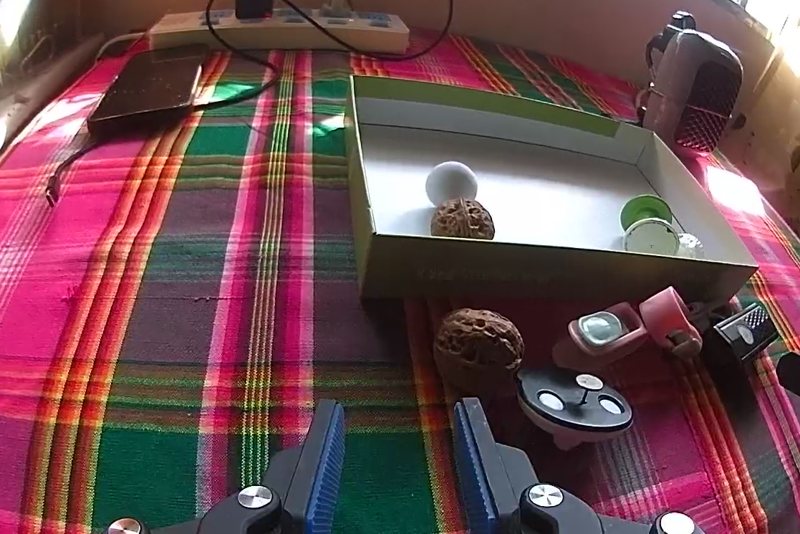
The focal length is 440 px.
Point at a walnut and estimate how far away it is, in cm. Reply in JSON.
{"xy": [458, 218], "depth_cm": 18.7}
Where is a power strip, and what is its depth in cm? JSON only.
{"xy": [283, 30], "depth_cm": 34.7}
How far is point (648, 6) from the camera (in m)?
0.448
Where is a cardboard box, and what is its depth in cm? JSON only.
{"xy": [558, 173], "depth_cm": 27.5}
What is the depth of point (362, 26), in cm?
36.2
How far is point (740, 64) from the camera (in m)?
0.300
